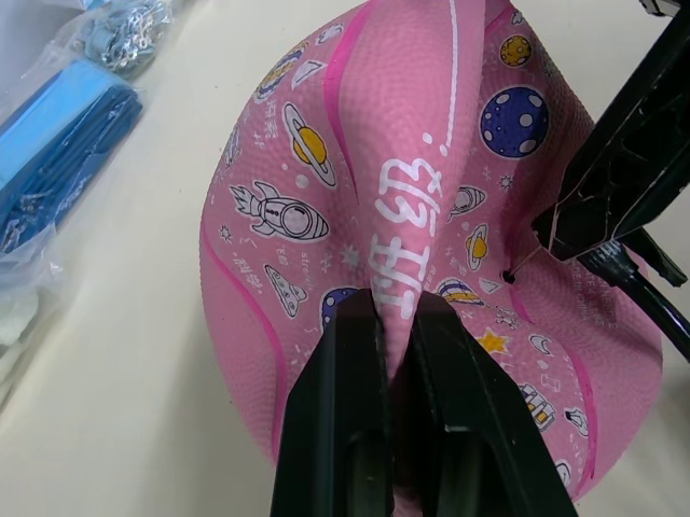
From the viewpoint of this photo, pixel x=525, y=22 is 13.7cm away.
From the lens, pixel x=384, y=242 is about 7.2cm away.
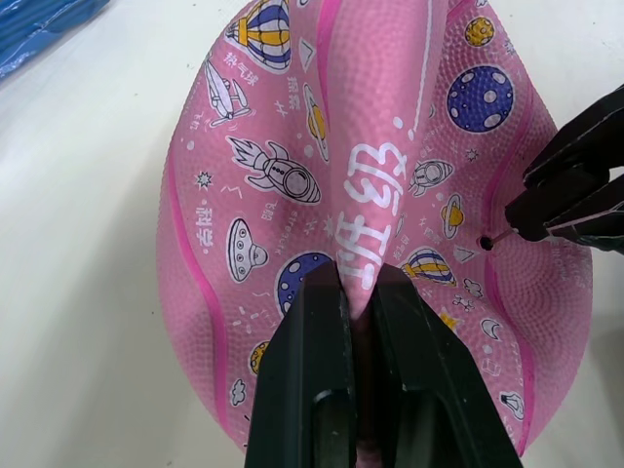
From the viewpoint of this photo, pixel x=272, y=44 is 12.3cm away.
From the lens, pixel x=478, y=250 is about 14.7cm away.
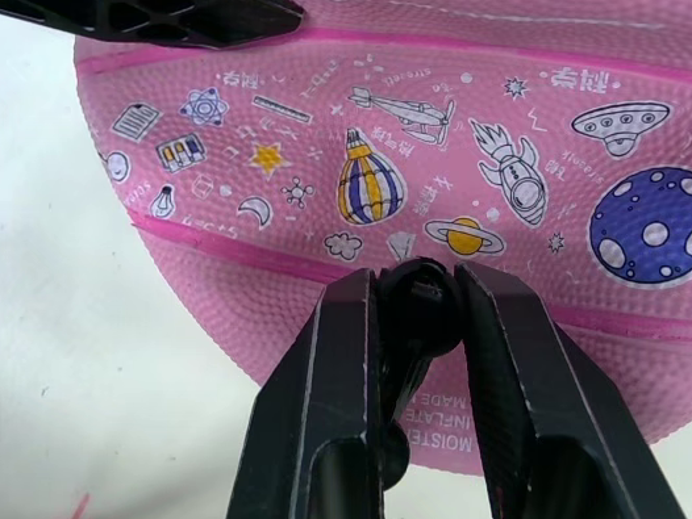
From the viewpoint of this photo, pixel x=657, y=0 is 8.2cm away.
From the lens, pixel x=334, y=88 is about 11.6cm away.
